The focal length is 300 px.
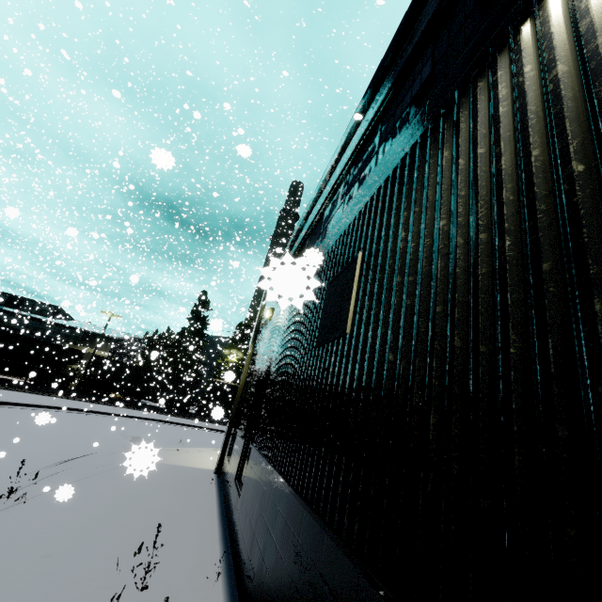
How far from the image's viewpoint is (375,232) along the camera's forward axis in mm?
3289

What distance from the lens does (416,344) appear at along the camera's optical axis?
2.00m

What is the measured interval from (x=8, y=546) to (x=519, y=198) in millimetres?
7079

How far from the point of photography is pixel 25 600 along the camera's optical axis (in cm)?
335

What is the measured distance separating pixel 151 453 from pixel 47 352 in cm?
3716

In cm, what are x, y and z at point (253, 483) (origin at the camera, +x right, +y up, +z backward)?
(-85, -328, -540)

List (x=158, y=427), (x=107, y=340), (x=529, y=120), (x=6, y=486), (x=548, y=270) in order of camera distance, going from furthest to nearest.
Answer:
(x=107, y=340) → (x=158, y=427) → (x=6, y=486) → (x=529, y=120) → (x=548, y=270)

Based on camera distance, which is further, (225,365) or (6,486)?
(225,365)

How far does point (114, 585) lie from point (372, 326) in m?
4.79

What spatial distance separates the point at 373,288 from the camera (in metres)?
2.91

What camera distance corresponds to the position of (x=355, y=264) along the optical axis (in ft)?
11.7

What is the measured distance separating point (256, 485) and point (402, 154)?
5.44 meters

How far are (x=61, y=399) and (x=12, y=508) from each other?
24034mm

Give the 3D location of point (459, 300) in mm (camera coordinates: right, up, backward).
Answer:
(913, 3, -1733)

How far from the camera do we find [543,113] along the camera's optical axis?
155 centimetres

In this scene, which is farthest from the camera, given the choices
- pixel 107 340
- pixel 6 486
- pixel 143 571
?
pixel 107 340

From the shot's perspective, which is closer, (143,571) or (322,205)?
(143,571)

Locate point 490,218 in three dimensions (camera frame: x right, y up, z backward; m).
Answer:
(1.06, 0.46, -1.69)

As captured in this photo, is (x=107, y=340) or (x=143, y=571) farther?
(x=107, y=340)

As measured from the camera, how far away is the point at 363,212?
154 inches

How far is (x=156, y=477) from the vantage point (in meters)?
8.99

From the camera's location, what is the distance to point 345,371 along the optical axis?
298 centimetres

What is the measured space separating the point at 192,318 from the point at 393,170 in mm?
51374
